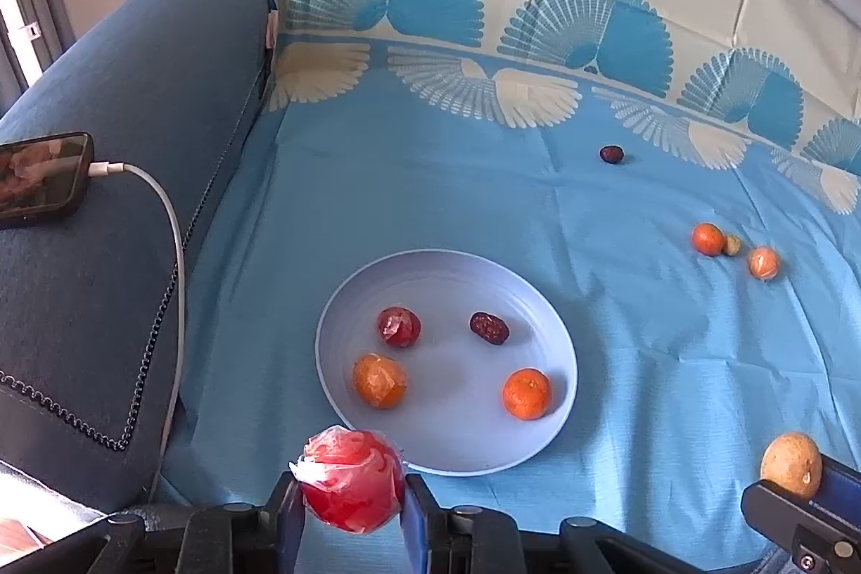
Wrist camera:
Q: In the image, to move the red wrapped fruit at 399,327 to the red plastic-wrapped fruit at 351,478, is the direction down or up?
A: Down.
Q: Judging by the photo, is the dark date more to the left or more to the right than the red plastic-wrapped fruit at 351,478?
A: Right.
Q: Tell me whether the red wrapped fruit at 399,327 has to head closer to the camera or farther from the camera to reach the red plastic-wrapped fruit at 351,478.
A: Closer.
